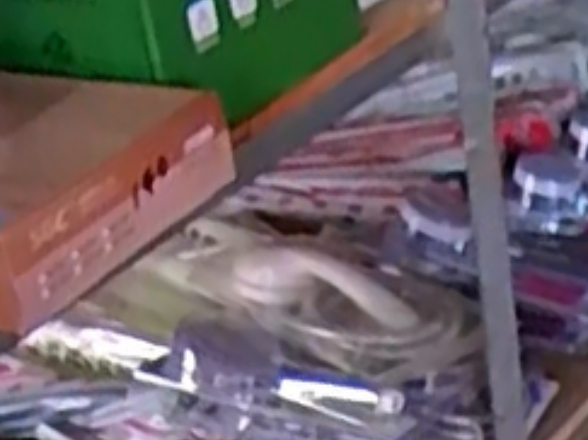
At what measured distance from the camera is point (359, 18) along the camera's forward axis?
1043mm

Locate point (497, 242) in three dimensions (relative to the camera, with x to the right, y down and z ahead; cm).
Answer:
(16.8, 1.9, 119.4)

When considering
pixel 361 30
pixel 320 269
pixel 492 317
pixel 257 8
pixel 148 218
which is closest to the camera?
pixel 148 218

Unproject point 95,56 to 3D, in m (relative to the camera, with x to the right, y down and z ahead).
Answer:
(-0.124, -0.102, 0.891)

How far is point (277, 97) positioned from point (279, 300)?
0.453 m

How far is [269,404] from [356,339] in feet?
0.328

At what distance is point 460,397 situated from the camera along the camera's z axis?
134.3 centimetres

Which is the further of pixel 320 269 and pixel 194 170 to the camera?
pixel 320 269

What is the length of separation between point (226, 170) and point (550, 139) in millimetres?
1119

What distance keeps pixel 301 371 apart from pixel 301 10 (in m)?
0.426

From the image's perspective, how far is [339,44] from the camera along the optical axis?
3.303 feet

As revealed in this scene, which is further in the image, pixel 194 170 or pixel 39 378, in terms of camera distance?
pixel 39 378

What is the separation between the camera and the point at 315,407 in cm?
128.3

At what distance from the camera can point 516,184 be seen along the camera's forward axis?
176.6cm

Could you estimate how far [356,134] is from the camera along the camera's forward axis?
194.8 centimetres

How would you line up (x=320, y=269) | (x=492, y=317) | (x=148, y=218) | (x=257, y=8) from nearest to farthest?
(x=148, y=218)
(x=257, y=8)
(x=492, y=317)
(x=320, y=269)

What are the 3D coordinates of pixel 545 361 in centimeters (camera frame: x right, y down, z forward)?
(24.5, 13.8, 141.0)

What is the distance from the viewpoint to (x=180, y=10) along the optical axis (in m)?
0.867

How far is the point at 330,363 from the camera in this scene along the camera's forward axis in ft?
4.231

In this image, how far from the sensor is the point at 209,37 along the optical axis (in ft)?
2.909

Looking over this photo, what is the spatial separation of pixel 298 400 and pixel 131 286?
43.7cm

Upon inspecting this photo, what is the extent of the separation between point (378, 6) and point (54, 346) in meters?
0.669

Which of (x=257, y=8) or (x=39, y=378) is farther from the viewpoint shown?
(x=39, y=378)
